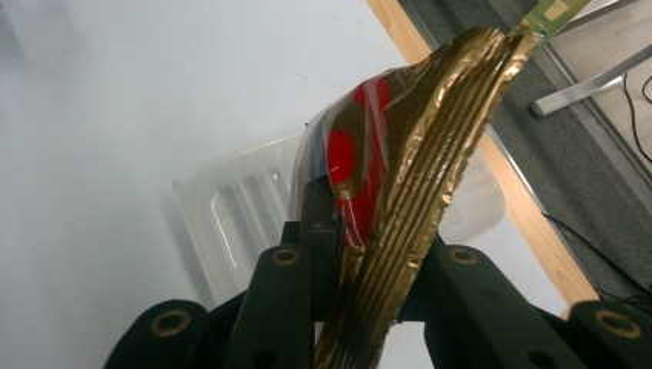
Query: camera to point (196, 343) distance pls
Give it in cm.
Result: 5.4 cm
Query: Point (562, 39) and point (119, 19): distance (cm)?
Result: 163.0 cm
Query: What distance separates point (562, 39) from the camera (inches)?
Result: 54.1 in
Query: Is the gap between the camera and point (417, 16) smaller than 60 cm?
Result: no
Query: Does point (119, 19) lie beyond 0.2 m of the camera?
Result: yes
